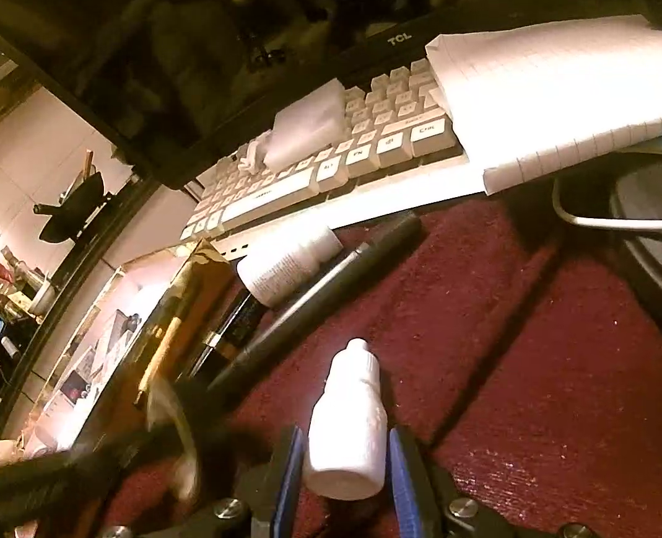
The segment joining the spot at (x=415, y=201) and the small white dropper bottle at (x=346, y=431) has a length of 13.9 cm.
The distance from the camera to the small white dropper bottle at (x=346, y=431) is 10.6 cm.
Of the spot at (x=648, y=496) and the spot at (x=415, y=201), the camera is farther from the spot at (x=415, y=201).
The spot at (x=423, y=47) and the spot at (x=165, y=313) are 27.3 cm apart.
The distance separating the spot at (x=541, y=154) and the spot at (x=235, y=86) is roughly 30.0 cm.
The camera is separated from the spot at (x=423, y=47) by 25.7 cm.
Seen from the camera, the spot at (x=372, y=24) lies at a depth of 25.3 cm.
